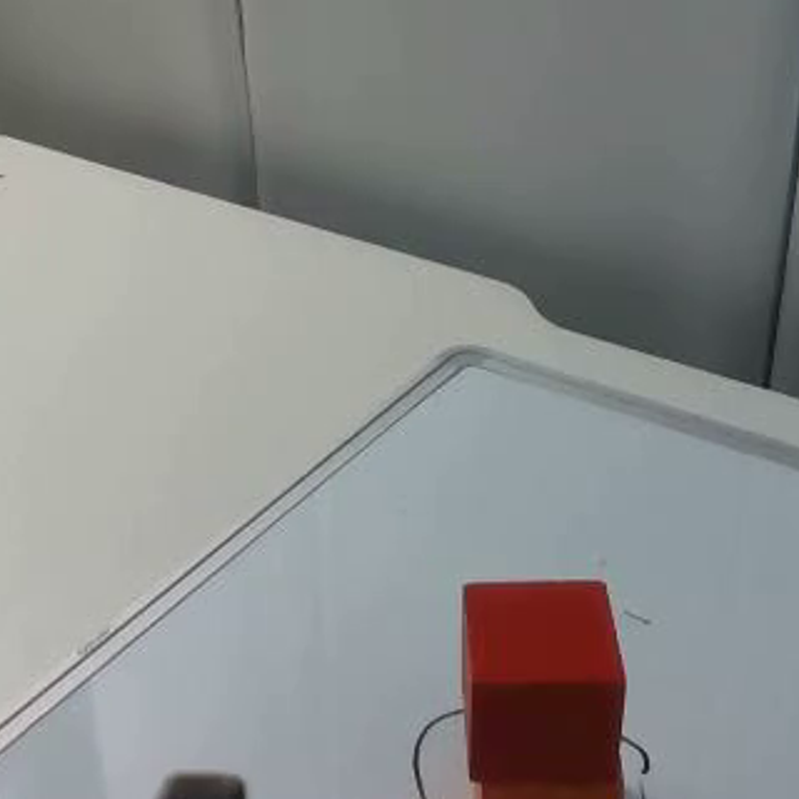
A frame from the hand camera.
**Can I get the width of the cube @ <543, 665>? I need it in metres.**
0.051 metres

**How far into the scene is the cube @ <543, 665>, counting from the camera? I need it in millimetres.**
497 millimetres

